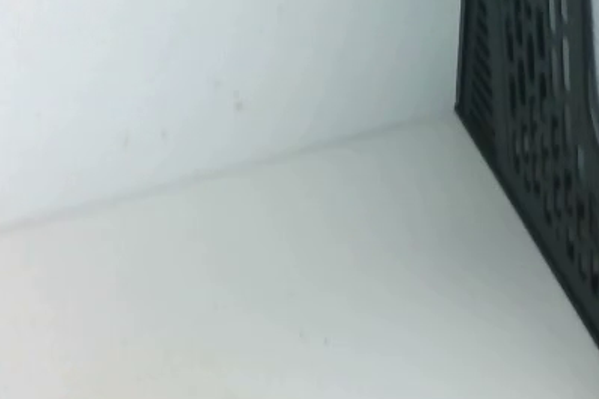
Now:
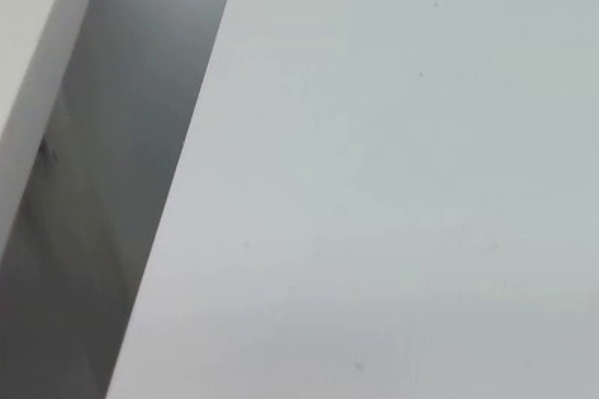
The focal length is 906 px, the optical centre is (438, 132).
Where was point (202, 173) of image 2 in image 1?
out of view
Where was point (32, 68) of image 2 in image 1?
out of view
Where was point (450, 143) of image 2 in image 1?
out of view
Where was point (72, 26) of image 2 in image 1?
out of view
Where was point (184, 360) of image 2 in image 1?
out of view
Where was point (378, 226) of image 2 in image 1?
out of view
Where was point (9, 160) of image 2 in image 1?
out of view
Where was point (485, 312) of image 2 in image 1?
out of view
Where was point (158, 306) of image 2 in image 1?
out of view
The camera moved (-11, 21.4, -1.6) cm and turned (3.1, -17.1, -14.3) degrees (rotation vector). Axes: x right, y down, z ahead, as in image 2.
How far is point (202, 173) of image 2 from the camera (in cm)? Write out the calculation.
Same point in image 1: out of view, so can't triangulate
Depth ≈ 37.6 cm
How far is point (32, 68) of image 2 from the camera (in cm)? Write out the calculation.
Same point in image 1: out of view, so can't triangulate
Depth ≈ 43.7 cm
